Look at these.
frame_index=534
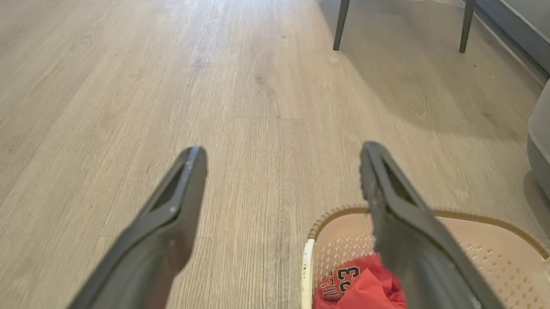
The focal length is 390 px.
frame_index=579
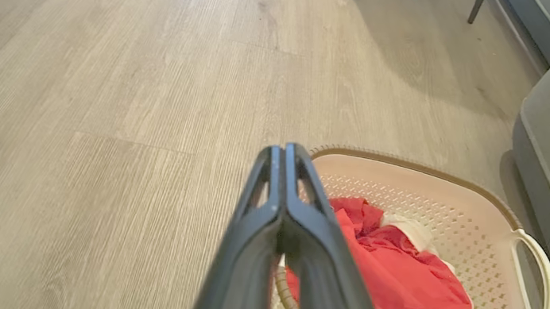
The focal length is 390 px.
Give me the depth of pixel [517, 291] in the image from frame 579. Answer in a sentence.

Pixel [517, 291] in the image from frame 579 is at a depth of 44.9 centimetres.

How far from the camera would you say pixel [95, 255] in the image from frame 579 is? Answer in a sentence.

Pixel [95, 255] in the image from frame 579 sits 51.2 centimetres from the camera.

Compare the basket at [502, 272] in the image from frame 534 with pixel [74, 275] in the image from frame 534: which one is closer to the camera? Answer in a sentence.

Measured from the camera, the closer of the basket at [502, 272] in the image from frame 534 and pixel [74, 275] in the image from frame 534 is the basket at [502, 272] in the image from frame 534.

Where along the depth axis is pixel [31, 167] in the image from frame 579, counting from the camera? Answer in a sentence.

In camera coordinates, pixel [31, 167] in the image from frame 579 has a depth of 56.9 centimetres.

